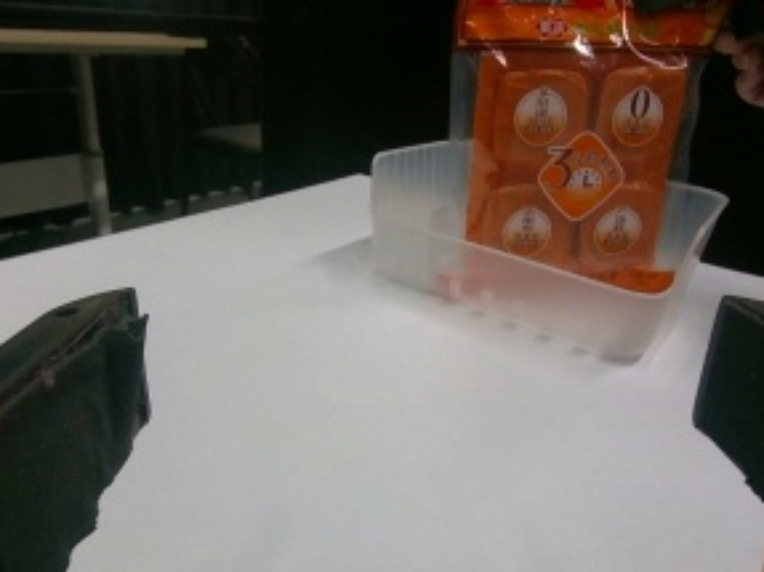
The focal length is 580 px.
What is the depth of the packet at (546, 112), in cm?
40.8
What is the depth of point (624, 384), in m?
0.346
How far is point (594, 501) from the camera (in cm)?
25.6
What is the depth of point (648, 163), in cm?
39.8
